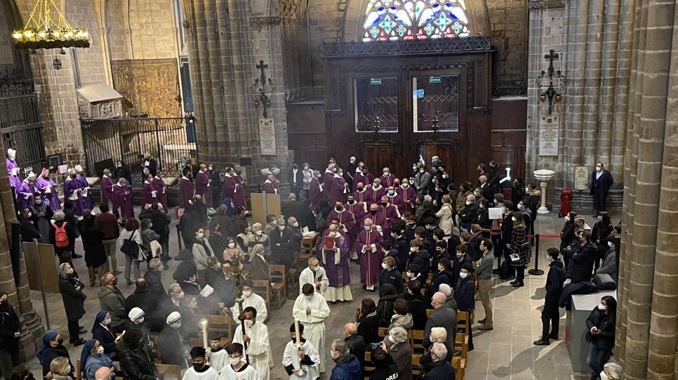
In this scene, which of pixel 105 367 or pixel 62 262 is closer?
pixel 105 367

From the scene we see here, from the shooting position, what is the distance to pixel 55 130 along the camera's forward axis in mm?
25300

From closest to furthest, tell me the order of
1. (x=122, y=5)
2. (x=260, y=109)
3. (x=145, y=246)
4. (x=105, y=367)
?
(x=105, y=367) < (x=145, y=246) < (x=260, y=109) < (x=122, y=5)

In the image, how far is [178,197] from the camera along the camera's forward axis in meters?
22.5

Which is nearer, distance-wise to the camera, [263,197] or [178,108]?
[263,197]

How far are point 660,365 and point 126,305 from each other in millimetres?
7265

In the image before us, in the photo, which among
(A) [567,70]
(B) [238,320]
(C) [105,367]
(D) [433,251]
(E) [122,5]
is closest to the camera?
(C) [105,367]

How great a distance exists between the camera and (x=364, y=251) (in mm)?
13726

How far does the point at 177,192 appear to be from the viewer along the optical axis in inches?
883

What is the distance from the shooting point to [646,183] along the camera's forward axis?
7.83 metres

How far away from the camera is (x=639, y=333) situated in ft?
26.9

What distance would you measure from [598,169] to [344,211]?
7.13m

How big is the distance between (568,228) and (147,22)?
21091 millimetres

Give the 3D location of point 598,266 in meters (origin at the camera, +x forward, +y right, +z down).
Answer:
(12.73, 4.87, 1.44)

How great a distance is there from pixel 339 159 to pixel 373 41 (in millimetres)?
3958

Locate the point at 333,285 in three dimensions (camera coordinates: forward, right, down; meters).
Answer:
(13.46, -0.10, 1.89)

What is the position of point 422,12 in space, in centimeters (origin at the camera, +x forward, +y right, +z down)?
(2417, 293, -622)

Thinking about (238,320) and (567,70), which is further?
(567,70)

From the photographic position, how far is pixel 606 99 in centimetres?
1797

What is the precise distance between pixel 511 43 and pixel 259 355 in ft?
55.5

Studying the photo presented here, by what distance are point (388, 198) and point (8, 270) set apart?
8236 millimetres

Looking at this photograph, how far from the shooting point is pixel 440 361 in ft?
25.4

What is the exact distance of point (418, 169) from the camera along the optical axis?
19234 mm
